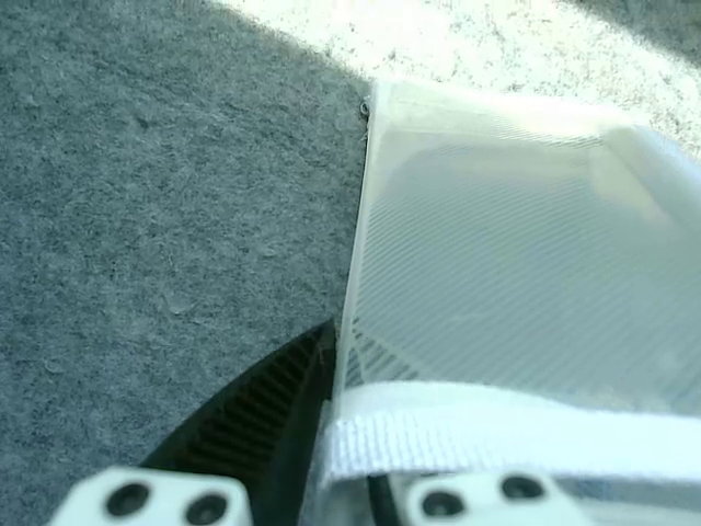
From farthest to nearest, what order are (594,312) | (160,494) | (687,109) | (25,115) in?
(687,109)
(25,115)
(594,312)
(160,494)

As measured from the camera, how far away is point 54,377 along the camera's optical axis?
25.2cm

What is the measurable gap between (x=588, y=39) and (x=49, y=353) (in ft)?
1.072

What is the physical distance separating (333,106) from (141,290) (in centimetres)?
13.6

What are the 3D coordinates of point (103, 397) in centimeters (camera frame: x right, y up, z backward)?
(-12.7, -7.0, -25.5)

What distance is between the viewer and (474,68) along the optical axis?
263 mm

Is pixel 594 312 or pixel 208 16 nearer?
pixel 594 312

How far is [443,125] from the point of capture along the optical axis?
0.250 m

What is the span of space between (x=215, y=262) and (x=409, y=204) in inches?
4.08

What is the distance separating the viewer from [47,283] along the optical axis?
248 mm

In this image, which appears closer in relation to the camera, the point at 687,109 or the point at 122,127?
the point at 122,127

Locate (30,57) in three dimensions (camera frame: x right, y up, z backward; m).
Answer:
(-0.155, 0.098, -0.239)

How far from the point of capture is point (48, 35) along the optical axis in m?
0.239

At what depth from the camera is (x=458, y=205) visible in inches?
9.23

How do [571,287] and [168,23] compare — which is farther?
[168,23]

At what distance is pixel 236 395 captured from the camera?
0.104m

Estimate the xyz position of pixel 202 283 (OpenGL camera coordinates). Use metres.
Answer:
(-0.077, -0.011, -0.255)

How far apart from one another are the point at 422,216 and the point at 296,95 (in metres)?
0.092

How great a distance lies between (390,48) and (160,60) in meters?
0.116

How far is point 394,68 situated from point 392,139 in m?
0.040

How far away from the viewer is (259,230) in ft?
0.841

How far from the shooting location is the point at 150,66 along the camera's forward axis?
24.5 centimetres

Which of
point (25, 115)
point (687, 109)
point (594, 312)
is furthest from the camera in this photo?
point (687, 109)
